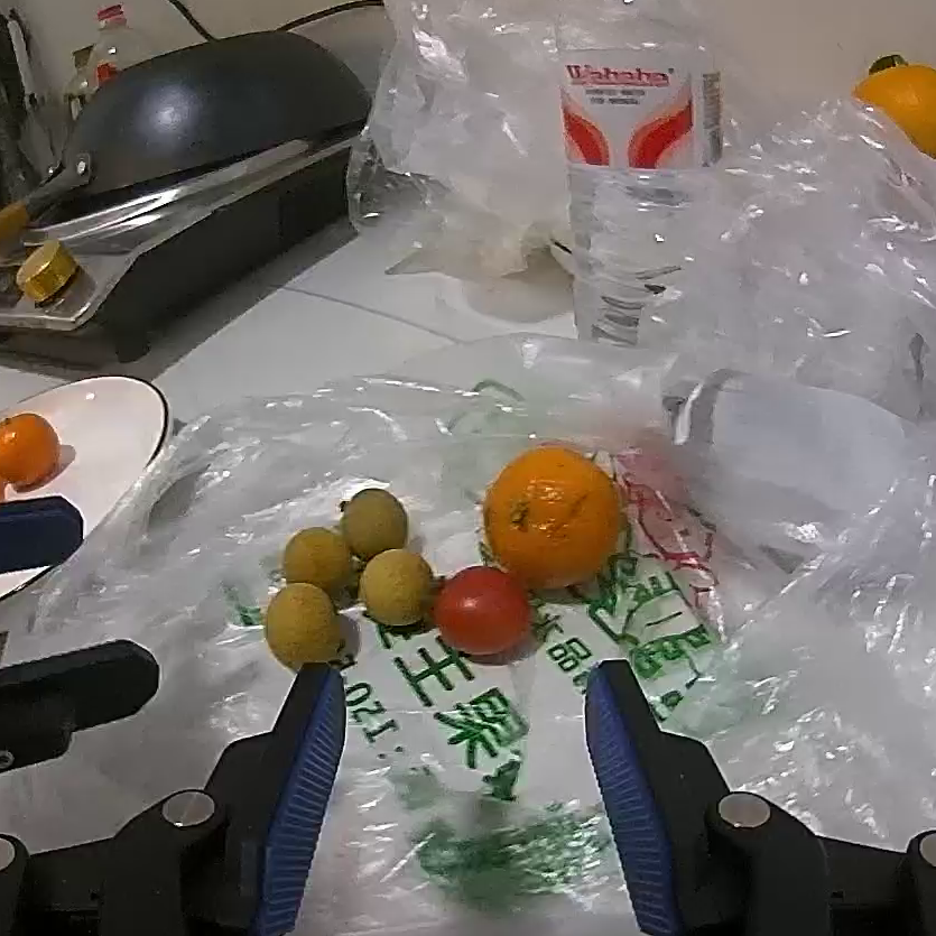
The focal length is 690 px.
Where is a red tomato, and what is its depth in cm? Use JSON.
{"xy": [483, 611], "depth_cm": 20.1}
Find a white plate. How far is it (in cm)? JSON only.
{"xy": [117, 426], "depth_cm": 32.2}
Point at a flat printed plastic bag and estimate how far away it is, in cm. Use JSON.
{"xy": [475, 740], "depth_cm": 19.0}
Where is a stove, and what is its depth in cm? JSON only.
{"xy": [213, 246], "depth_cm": 43.1}
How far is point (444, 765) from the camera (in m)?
0.18
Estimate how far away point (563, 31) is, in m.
0.22
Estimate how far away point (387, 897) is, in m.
0.15
